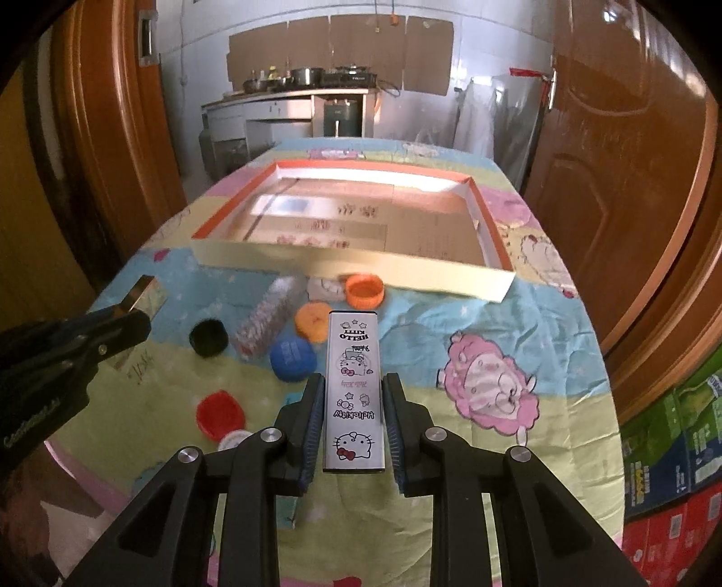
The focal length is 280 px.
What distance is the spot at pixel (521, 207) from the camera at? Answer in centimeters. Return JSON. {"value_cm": 37.0}
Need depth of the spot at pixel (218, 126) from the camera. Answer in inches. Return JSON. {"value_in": 60.0}
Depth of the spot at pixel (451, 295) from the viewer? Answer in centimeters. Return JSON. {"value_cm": 22.3}
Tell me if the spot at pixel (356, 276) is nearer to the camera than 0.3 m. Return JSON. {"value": true}
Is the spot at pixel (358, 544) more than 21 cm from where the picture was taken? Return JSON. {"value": false}
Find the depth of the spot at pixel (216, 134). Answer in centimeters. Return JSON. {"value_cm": 157.9}
